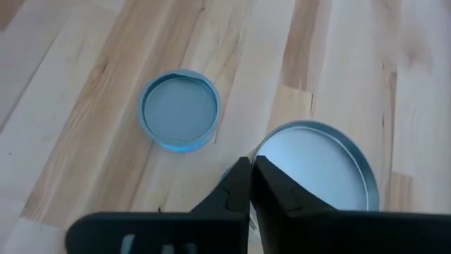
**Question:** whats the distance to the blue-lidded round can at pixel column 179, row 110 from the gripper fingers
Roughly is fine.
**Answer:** The gap is 10 cm.

